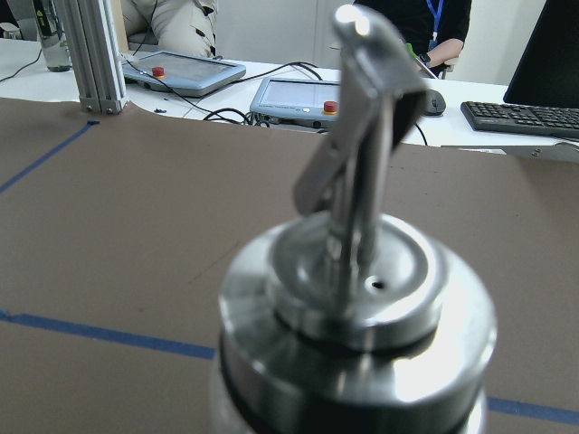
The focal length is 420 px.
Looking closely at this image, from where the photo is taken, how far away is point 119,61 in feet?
2.000

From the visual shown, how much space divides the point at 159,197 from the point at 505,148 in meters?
0.558

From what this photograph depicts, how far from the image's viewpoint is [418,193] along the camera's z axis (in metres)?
0.502

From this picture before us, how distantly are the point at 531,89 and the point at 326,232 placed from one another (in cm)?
65.1

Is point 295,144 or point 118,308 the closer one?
point 118,308

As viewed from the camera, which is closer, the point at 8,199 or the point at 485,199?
the point at 8,199

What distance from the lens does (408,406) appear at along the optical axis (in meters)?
0.118

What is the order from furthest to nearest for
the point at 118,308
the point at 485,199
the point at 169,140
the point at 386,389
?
1. the point at 169,140
2. the point at 485,199
3. the point at 118,308
4. the point at 386,389

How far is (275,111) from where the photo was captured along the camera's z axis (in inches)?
34.83

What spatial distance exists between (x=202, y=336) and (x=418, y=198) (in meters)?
0.301

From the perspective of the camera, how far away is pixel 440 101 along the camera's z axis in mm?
983

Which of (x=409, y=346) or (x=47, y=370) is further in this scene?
(x=47, y=370)

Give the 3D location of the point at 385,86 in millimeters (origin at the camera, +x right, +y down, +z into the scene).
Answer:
(23, -31, 99)

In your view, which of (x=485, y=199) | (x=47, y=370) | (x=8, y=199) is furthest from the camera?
(x=485, y=199)

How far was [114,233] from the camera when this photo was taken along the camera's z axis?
1.354 ft

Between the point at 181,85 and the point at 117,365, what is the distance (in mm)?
820

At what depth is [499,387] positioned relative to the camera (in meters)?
0.294

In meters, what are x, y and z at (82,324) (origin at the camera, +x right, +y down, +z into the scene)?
(-0.160, 0.084, 0.322)

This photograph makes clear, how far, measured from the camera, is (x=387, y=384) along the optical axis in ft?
0.394

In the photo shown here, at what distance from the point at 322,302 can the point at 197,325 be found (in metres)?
0.227

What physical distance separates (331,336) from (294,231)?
4.1 cm

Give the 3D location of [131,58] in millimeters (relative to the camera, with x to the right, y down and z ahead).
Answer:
(-436, -432, 1147)

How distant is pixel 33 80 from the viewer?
1060 millimetres
